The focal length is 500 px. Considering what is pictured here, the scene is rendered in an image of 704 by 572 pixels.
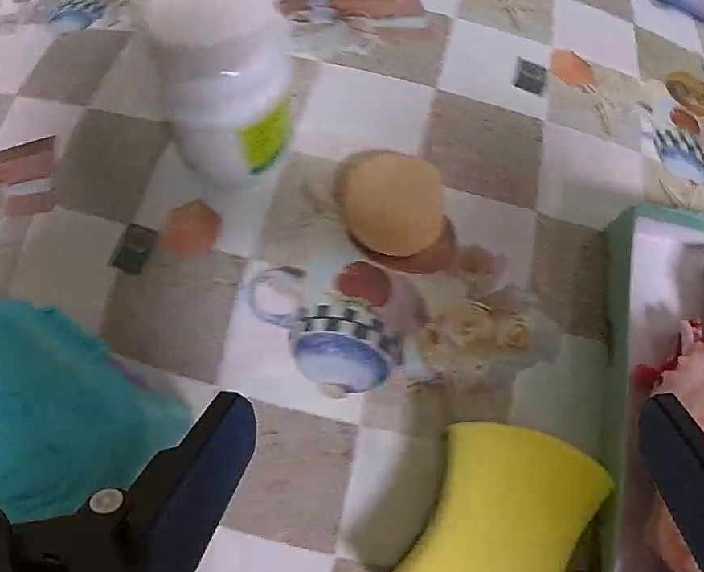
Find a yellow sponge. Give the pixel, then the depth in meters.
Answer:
(501, 537), 0.169 meters

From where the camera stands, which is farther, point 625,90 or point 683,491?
point 625,90

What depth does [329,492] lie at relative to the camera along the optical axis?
0.664ft

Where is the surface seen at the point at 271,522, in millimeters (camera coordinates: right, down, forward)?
(-39, 103, 198)

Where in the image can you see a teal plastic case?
[35,417]

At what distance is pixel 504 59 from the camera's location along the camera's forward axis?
0.266 metres

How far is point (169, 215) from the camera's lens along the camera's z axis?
23.4 cm

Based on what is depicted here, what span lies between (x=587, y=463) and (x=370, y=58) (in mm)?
239

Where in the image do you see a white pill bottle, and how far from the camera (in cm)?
(225,87), 16.5 cm

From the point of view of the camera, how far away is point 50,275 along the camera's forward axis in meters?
0.223

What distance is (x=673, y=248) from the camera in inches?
9.14

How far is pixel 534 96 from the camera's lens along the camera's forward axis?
10.22 inches

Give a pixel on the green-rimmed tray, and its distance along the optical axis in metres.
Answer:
(620, 320), 0.204 metres

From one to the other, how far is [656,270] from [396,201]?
0.146 metres

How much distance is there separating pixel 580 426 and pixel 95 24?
0.379 m

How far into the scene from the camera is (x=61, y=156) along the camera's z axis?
0.241 m

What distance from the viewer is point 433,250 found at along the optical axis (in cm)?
23.3

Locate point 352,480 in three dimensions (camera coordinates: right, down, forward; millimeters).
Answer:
(-2, 84, 204)

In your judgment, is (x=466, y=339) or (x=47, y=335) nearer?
(x=47, y=335)

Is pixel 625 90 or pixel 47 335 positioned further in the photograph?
pixel 625 90

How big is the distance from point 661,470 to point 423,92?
228mm

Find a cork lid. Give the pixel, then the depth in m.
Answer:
(393,207), 0.235 m
